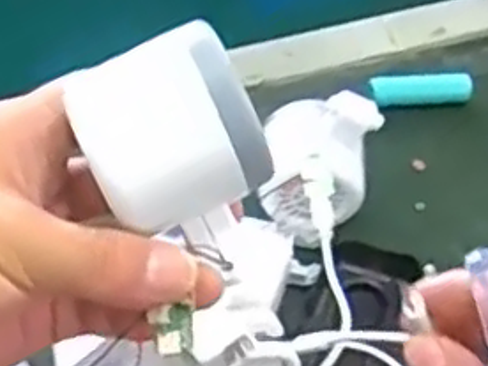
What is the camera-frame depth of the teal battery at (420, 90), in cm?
66.5
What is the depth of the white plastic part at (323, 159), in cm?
57.3
